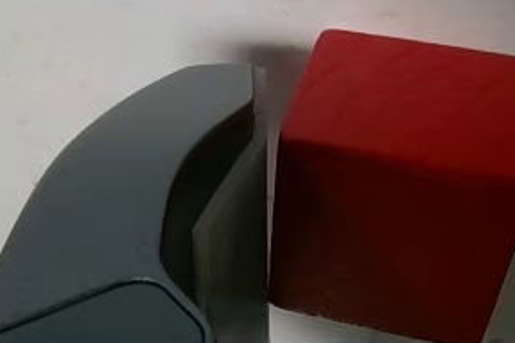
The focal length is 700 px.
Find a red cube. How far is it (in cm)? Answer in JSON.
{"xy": [408, 146], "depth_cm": 10.7}
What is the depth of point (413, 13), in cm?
13.2
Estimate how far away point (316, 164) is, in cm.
11.0
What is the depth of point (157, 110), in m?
0.10
